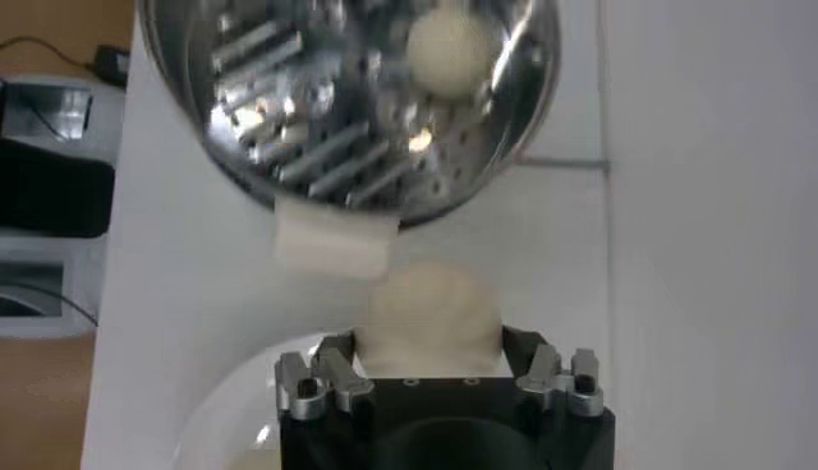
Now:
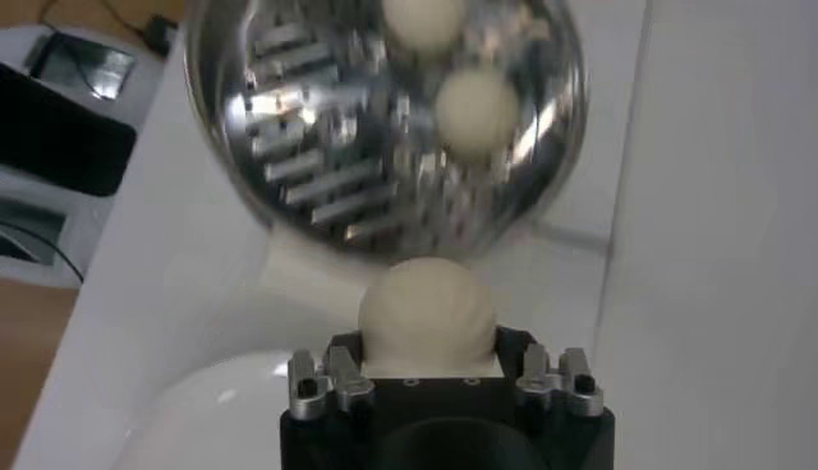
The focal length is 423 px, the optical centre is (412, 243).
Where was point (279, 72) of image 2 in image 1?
[243, 52]
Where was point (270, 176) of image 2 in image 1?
[260, 158]
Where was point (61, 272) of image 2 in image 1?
[73, 319]
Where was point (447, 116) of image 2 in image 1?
[421, 62]
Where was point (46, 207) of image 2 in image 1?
[41, 260]
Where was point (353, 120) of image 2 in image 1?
[329, 86]
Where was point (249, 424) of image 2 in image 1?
hidden
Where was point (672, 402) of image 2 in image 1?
[698, 303]
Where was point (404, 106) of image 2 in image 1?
[376, 61]
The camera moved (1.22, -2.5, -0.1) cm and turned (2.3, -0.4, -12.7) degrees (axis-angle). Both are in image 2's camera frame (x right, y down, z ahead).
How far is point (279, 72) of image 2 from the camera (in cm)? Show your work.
Match in image 1: (243, 52)
Lens distortion: small
Corrected for the turn = (243, 52) rotated by (-2.3, 0.4, 12.7) degrees = (293, 41)
Shift in y = 41 − 72 = -31 px
Pixels from centre = 41 − 243 = -202 px
Depth = (focal length × move down − pixels from centre × move ahead) ÷ shift = (423 × (-2.5) − (-202) × (-0.1)) ÷ (-31) = (-1057.5 − 20.2) ÷ (-31) = -1077.7 ÷ (-31) = 34.8 cm
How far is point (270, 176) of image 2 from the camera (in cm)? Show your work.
Match in image 1: (260, 158)
Lens distortion: small
Corrected for the turn = (260, 158) rotated by (-2.3, 0.4, 12.7) degrees = (285, 145)
Shift in y = 145 − 176 = -31 px
Pixels from centre = 145 − 243 = -98 px
Depth = (focal length × move down − pixels from centre × move ahead) ÷ shift = (423 × (-2.5) − (-98) × (-0.1)) ÷ (-31) = (-1057.5 − 9.8) ÷ (-31) = -1067.3 ÷ (-31) = 34.4 cm
